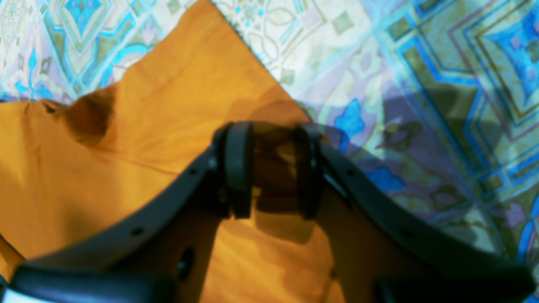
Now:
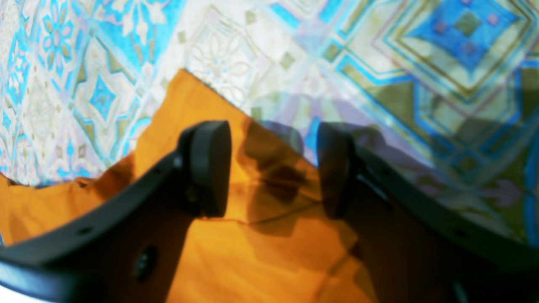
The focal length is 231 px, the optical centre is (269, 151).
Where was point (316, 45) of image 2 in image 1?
[384, 14]
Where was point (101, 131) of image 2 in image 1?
[73, 46]
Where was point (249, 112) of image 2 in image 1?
[278, 74]
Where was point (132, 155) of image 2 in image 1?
[115, 87]
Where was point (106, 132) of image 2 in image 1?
[81, 48]
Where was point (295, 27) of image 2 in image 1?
out of view
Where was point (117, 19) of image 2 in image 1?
out of view
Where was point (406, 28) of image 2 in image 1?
[487, 29]
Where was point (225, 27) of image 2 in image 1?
out of view
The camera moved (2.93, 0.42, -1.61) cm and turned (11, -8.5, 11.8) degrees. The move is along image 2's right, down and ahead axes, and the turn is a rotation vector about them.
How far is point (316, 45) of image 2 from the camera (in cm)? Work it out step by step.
Match in image 1: (384, 14)
Lens distortion: small
With the camera's turn undone = (384, 14) rotated by (-11, 8.5, -11.8) degrees = (389, 38)
Parallax in x = 389 - 316 = 73 px
Pixels from centre = 389 - 269 = 120 px
Depth = (focal length · move right - pixels from centre · move ahead) / parallax = (231 · 2.93 - 120 · (-1.61)) / 73 = (676.83 - (-193.2)) / 73 = 870.03 / 73 = 11.9 cm
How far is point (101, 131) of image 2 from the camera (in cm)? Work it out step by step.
Match in image 1: (73, 46)
Lens distortion: small
With the camera's turn undone = (73, 46) rotated by (-11, 8.5, -11.8) degrees = (123, 135)
Parallax in x = 123 - 101 = 22 px
Pixels from centre = 123 - 269 = -146 px
Depth = (focal length · move right - pixels from centre · move ahead) / parallax = (231 · 2.93 - (-146) · (-1.61)) / 22 = (676.83 - 235.06) / 22 = 441.77 / 22 = 20.1 cm
